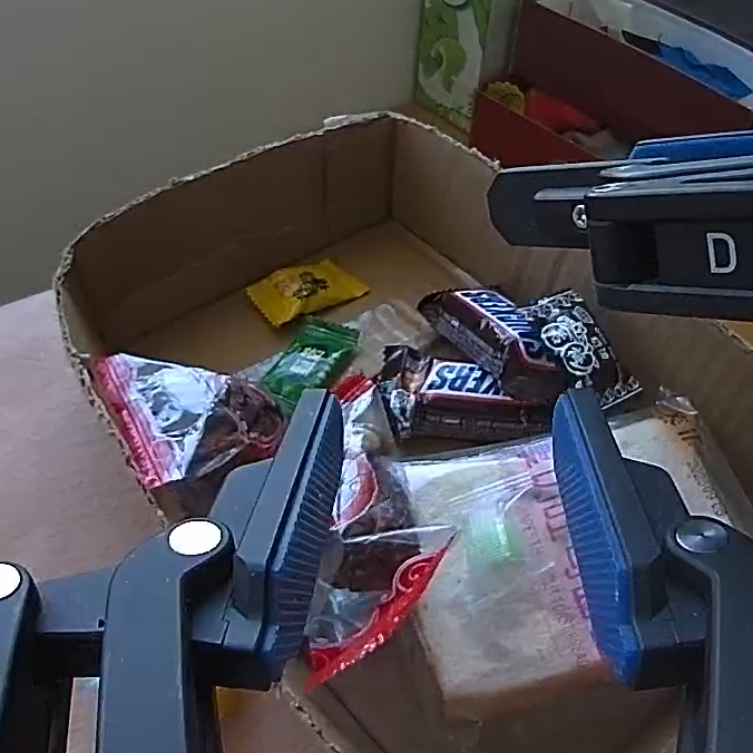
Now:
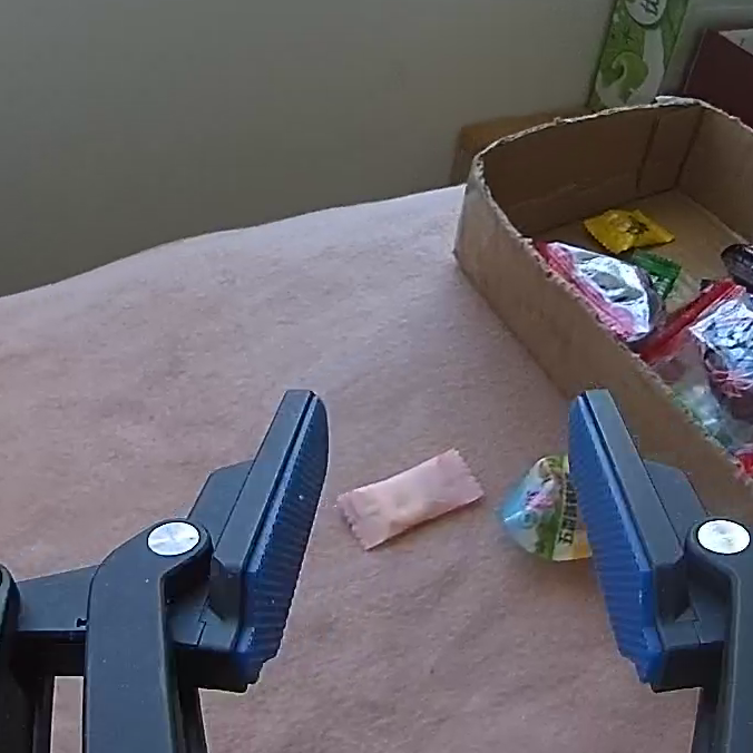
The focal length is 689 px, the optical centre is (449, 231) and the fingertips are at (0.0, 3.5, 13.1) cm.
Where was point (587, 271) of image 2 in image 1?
[144, 390]
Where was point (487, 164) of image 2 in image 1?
[77, 255]
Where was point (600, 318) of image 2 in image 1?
[133, 461]
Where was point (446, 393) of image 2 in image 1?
[64, 525]
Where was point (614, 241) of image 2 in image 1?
[277, 310]
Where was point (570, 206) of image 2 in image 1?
[233, 271]
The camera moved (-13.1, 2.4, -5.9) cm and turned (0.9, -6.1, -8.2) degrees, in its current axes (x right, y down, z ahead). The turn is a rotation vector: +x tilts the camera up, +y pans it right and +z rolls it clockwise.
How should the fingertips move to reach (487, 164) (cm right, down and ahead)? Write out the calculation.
In image 1: (77, 255)
Lens distortion: too large to triangulate
Depth ≈ 30.8 cm
Right of the camera = (x - centre x) × depth / focal length = (487 - 449) × 30.8 / 689 = 1.7 cm
Down from the camera = (y - centre y) × depth / focal length = (164 - 231) × 30.8 / 689 = -3.0 cm
From the fingertips = (right, down, depth) - fingertips = (1.7, -3.0, 30.8) - (0.0, 3.5, 13.1) = (1.7, -6.5, 17.7) cm
Between the fingers? no
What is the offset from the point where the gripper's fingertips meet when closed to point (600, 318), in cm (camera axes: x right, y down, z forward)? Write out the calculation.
In image 1: (133, 461)
Lens distortion: too large to triangulate
Depth ≈ 23.4 cm
Right of the camera ≈ 5.3 cm
Down from the camera ≈ 3.0 cm
From the fingertips = (right, down, depth) - fingertips = (5.3, 3.0, 23.4) - (0.0, 3.5, 13.1) = (5.3, -0.5, 10.3) cm
Between the fingers? no
